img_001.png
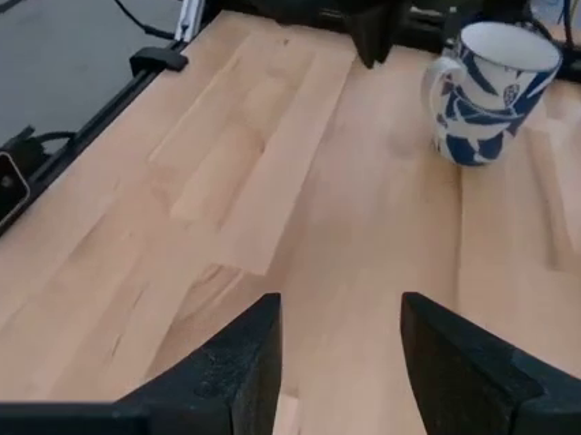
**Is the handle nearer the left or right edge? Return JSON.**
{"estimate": "right"}

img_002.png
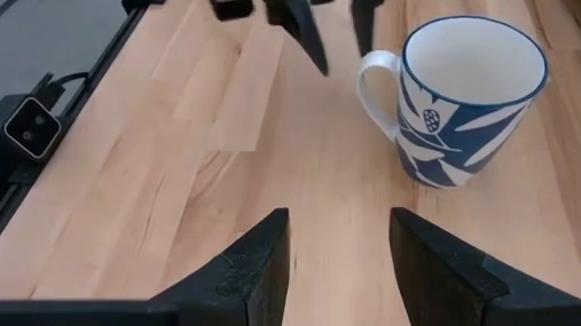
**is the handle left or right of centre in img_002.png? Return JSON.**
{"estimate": "right"}

